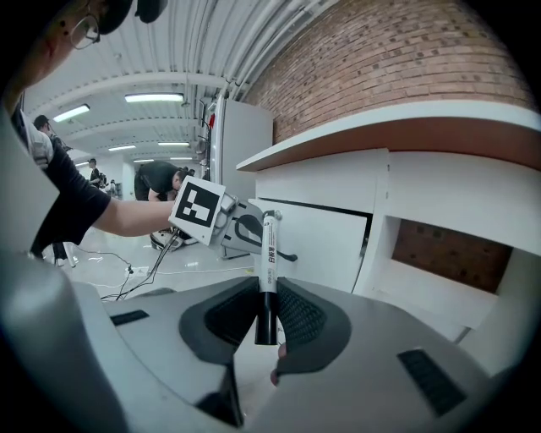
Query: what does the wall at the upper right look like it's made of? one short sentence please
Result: it looks like it's made of brick.
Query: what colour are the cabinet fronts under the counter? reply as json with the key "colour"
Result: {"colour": "white"}
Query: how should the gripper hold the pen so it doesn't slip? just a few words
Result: grip firmly around the middle
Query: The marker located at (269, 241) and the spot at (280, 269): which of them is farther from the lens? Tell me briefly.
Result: The spot at (280, 269), I'd say.
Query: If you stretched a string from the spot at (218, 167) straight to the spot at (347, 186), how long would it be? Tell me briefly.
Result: I get 1074 mm.
